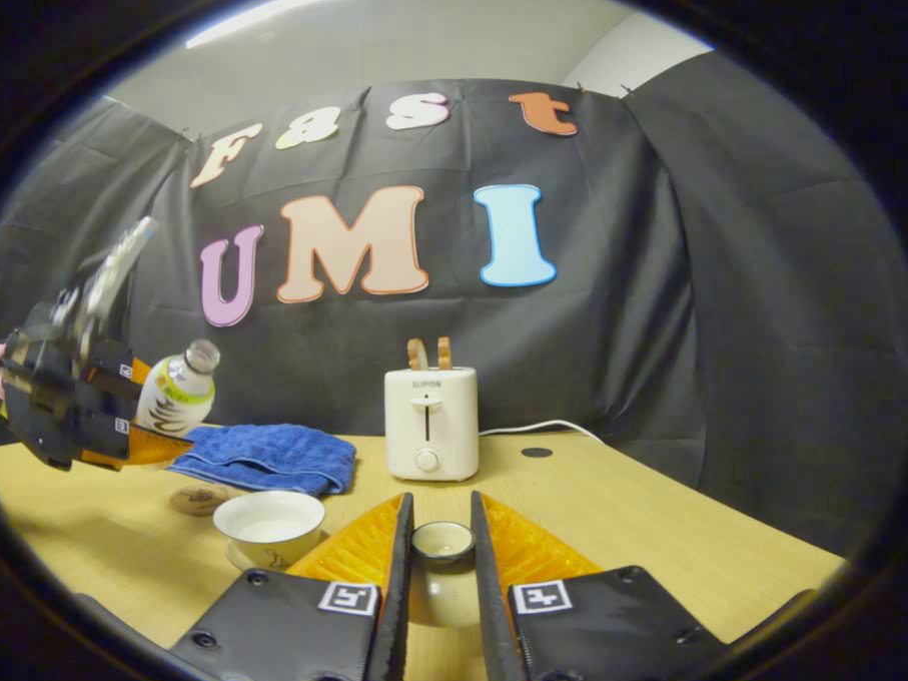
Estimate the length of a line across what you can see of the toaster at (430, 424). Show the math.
Actual span: about 13.7 cm
Opposite edges: (385, 425), (477, 423)
Span in pixels = sqrt((477 - 385)^2 + (425 - 423)^2) = 92 px
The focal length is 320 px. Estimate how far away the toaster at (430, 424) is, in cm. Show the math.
Distance from the camera = focal length * actual span / span in pixels = 320 * 13.7 / 92 = 47.7 cm
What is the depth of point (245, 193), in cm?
78.0
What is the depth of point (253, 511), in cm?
20.8
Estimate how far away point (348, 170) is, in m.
0.761
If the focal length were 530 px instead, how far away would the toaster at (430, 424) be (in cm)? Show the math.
Distance from the camera = focal length * actual span / span in pixels = 530 * 13.7 / 92 = 78.9 cm
